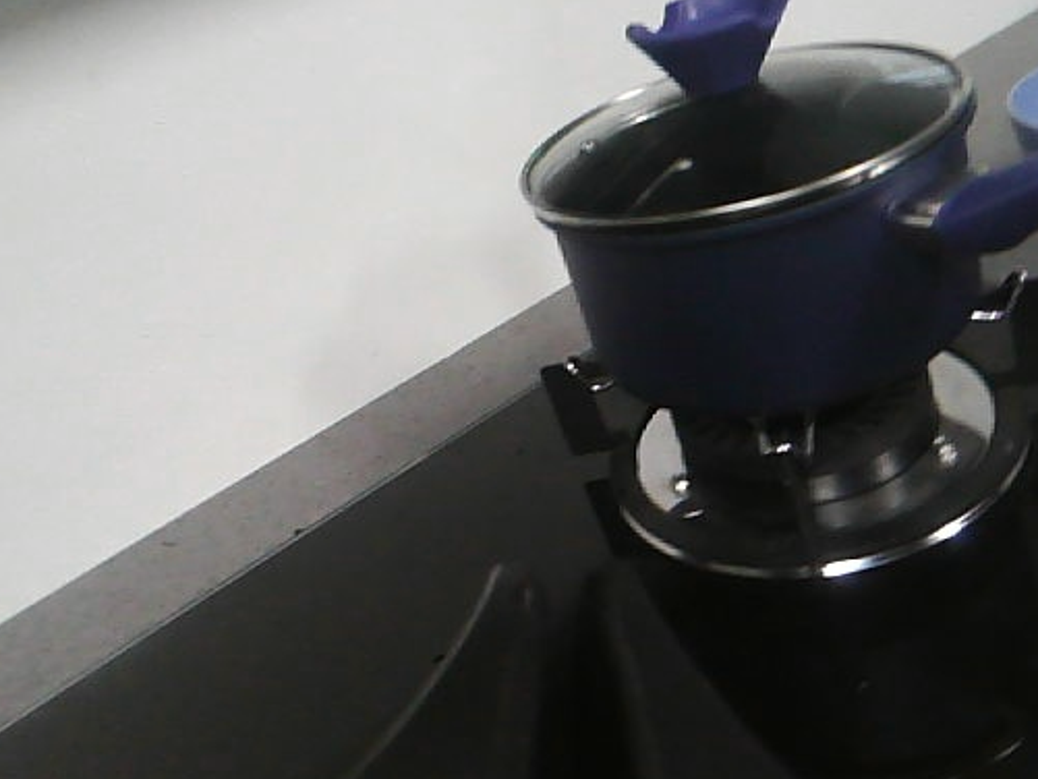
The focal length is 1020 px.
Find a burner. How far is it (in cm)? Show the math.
Location: (842, 492)
Endpoints: (625, 517), (1025, 437)
Apparent span = sqrt((1025 - 625)^2 + (517 - 437)^2) = 408 px
Real span ≈ 16.0 cm
Distance = focal length * real span / apparent span = 1020 * 16.0 / 408 = 40.0 cm
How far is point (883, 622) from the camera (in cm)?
35.0
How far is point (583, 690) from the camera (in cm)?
9.8
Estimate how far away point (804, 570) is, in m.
0.373
